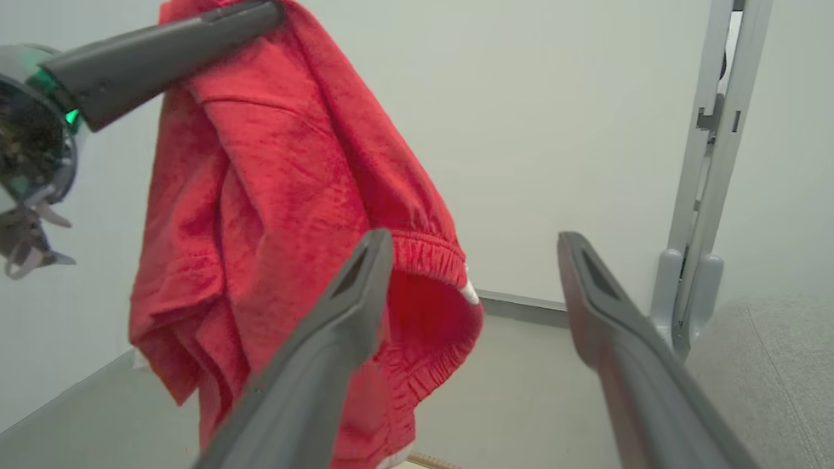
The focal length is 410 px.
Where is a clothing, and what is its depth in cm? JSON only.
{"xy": [287, 169], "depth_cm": 14.9}
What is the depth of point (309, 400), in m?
0.067
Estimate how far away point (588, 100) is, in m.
0.766
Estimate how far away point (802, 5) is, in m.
0.608
